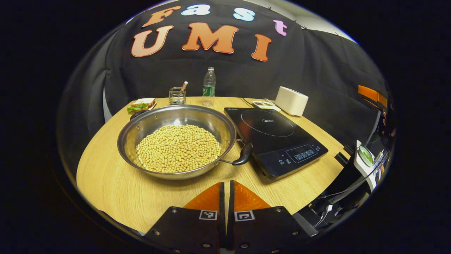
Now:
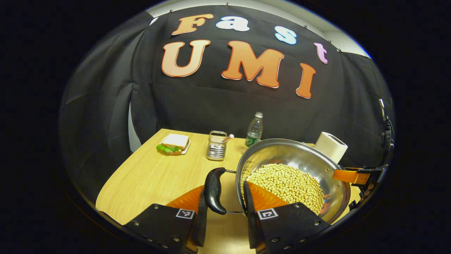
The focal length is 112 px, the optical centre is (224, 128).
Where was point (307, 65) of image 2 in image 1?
[262, 36]
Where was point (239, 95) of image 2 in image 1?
[197, 62]
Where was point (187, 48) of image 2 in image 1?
[154, 34]
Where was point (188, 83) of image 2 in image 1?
[153, 59]
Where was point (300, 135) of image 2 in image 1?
[261, 93]
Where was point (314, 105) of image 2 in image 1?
[272, 67]
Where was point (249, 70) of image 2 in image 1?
[206, 41]
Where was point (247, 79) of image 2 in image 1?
[204, 49]
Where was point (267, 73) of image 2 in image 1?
[222, 43]
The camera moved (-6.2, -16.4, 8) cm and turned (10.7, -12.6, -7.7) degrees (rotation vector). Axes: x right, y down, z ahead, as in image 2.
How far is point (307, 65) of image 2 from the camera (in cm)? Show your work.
Same point in image 1: (262, 36)
Lens distortion: too large to triangulate
Estimated depth ≈ 51.0 cm
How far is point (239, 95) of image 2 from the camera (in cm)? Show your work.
Same point in image 1: (197, 62)
Lens distortion: too large to triangulate
Estimated depth ≈ 65.2 cm
